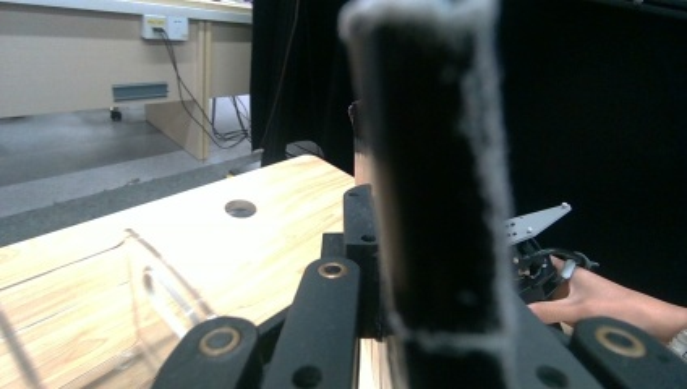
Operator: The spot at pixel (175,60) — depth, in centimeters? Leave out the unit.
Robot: 147.5
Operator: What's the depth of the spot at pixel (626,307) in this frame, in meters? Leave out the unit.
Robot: 0.356
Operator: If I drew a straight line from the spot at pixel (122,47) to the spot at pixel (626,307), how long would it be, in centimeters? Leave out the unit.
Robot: 161.1
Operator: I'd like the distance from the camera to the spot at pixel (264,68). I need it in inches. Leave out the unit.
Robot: 59.4
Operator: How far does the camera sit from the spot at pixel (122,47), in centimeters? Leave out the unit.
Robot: 130.6
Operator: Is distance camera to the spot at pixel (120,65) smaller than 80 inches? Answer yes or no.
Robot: yes
